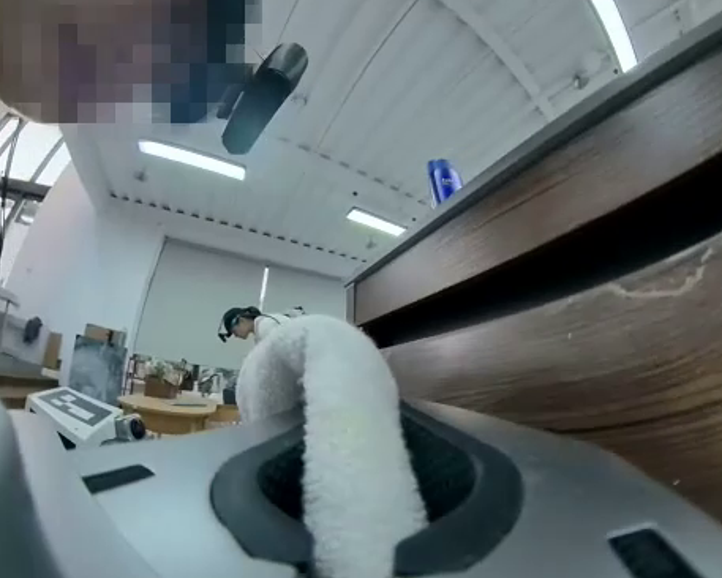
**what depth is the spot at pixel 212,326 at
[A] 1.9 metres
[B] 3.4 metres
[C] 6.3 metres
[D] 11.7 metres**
B

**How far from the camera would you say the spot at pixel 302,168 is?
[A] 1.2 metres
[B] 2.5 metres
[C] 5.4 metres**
B

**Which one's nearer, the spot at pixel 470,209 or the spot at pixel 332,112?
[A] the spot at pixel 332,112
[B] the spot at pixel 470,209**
B

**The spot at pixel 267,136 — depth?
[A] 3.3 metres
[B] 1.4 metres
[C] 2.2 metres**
C

